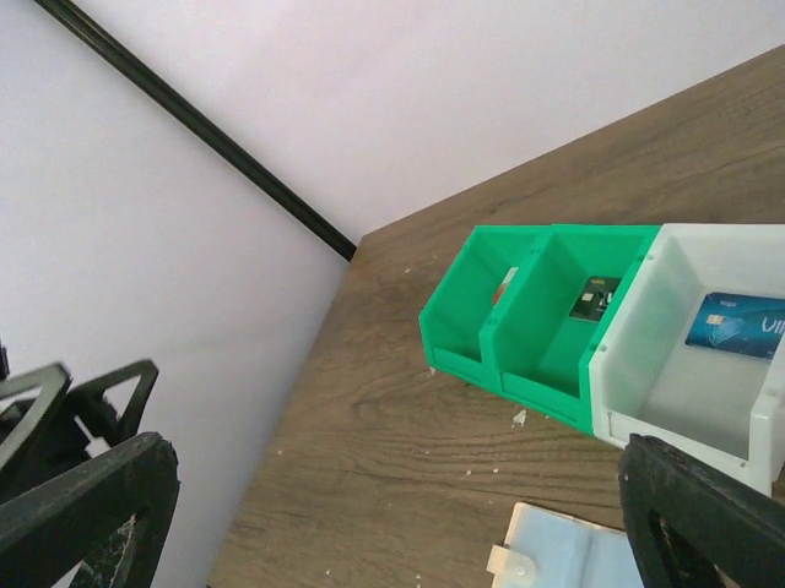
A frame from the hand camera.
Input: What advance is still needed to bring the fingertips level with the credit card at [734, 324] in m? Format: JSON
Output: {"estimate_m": 0.263}
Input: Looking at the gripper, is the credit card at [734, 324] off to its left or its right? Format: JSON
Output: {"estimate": "right"}
